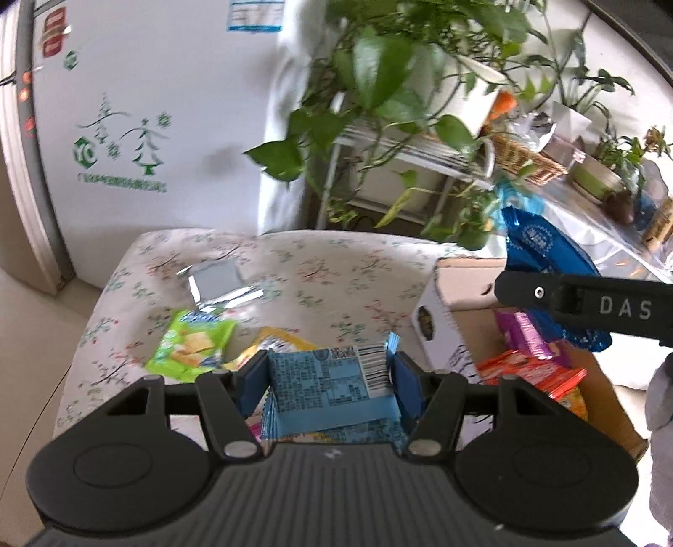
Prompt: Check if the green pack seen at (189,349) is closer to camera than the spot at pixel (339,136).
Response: Yes.

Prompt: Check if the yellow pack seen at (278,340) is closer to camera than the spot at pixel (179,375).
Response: No.

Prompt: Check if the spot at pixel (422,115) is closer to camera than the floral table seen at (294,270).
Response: Yes.

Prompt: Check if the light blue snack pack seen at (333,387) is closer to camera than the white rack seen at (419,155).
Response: Yes.

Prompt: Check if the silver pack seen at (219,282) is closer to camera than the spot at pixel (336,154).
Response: Yes.

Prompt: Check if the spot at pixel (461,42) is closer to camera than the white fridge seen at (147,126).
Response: Yes.

